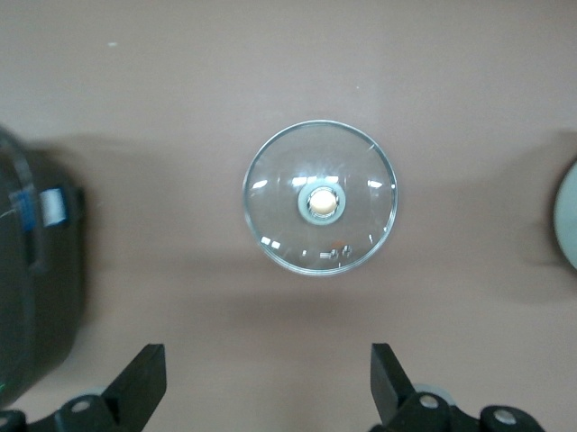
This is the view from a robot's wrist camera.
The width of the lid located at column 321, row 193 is 239mm.
